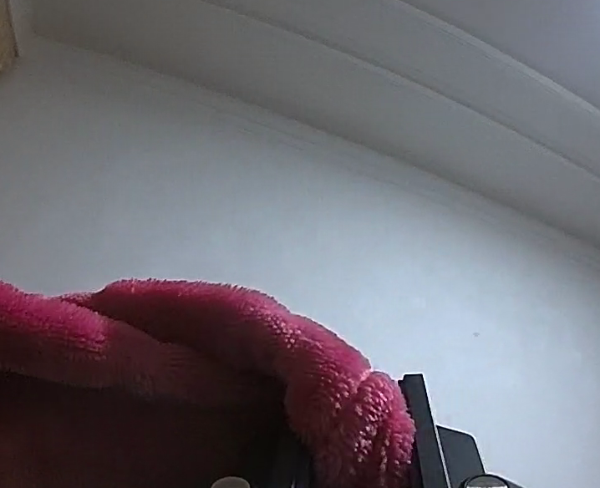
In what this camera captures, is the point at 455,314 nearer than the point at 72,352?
No

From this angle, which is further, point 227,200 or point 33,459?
point 227,200

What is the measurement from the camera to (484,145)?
2103 mm

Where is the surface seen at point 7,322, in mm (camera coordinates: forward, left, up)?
(92, 59, -15)

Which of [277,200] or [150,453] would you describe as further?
[277,200]

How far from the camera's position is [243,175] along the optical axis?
6.786 ft

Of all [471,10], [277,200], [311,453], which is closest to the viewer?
[311,453]

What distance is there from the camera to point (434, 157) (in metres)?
2.228

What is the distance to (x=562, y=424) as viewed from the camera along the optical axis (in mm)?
2000

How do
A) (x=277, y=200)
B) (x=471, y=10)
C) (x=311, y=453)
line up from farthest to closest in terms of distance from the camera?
(x=277, y=200)
(x=471, y=10)
(x=311, y=453)

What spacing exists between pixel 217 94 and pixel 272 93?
0.245 meters

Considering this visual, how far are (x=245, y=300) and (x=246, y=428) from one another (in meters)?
0.026

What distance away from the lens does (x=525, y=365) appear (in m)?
2.054

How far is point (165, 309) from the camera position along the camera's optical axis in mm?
104

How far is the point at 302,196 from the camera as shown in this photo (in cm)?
209.2

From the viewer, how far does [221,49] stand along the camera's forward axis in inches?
80.34

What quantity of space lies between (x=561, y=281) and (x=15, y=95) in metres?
2.676

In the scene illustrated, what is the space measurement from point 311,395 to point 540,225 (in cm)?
256.1

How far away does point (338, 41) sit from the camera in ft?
6.184

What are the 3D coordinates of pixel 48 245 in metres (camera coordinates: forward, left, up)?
(1.762, 0.934, -0.005)

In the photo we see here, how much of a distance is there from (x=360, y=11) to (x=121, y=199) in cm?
113.1

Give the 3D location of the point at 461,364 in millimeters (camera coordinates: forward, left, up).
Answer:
(1986, -647, -492)

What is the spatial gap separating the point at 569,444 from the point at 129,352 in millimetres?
2403
